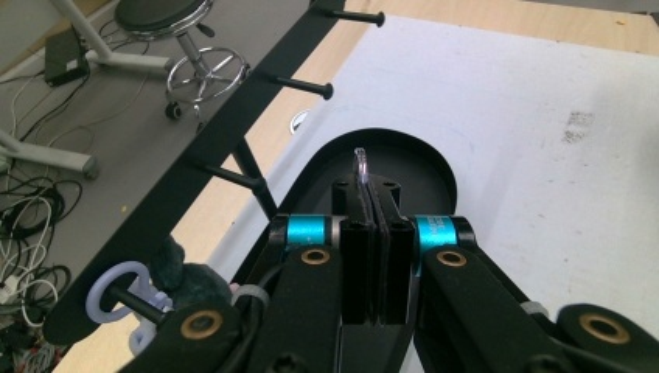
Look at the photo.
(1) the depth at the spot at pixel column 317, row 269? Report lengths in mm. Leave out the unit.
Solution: 67
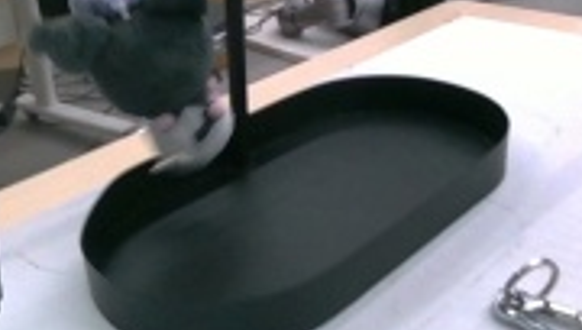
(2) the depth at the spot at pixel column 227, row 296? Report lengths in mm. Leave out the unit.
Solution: 349
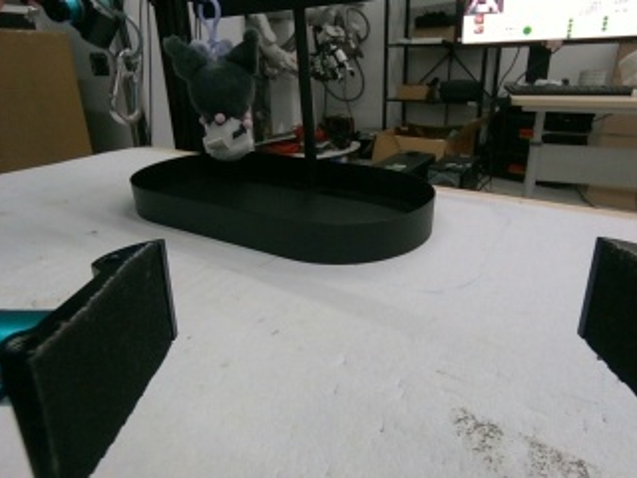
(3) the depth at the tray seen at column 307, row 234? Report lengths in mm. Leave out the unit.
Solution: 294
